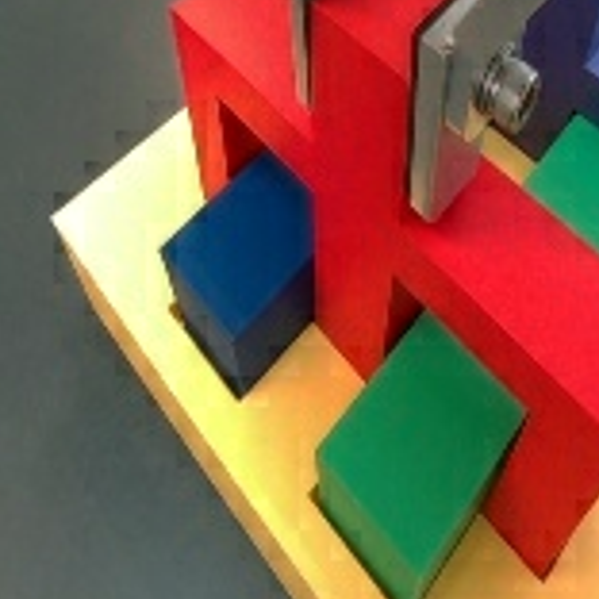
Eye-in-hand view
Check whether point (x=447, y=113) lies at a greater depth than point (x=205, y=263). No.
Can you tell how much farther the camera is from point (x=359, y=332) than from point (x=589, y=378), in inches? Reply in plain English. The camera's distance to point (x=359, y=332) is greater than its distance to point (x=589, y=378) by 2.5 inches.
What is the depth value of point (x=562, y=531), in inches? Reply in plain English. By my estimate, point (x=562, y=531) is 5.8 inches from the camera.
